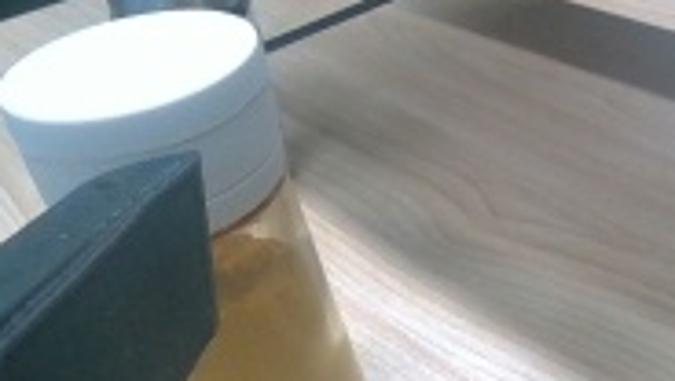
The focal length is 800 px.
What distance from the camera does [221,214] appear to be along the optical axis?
0.230 meters

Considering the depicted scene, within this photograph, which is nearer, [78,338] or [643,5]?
[78,338]

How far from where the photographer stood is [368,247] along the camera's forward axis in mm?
417

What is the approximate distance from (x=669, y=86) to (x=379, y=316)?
0.264 m

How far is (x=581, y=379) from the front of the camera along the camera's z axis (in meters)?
0.317

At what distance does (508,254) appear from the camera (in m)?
0.389

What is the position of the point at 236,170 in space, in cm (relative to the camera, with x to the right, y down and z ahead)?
(-2.6, -0.6, 22.6)

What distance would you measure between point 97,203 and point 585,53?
52.0cm

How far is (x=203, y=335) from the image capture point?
100 mm

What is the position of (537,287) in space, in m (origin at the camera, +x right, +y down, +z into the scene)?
(0.094, 0.046, 0.367)

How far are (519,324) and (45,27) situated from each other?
0.566m

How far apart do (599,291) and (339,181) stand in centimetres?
17.3

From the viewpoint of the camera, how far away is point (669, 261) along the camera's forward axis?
362 mm

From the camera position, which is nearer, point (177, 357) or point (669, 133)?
point (177, 357)

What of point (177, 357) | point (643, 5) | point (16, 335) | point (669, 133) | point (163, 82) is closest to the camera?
point (16, 335)

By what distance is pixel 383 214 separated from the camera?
0.438m

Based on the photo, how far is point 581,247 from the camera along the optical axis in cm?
38.3

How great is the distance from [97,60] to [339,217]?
0.223 meters

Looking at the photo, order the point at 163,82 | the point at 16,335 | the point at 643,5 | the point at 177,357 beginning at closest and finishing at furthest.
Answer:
the point at 16,335 < the point at 177,357 < the point at 163,82 < the point at 643,5

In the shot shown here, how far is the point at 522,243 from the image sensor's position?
0.394m

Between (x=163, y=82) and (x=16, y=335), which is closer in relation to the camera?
(x=16, y=335)

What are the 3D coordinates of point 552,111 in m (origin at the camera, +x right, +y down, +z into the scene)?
(0.137, -0.050, 0.494)

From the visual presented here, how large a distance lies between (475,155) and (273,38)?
0.258 m
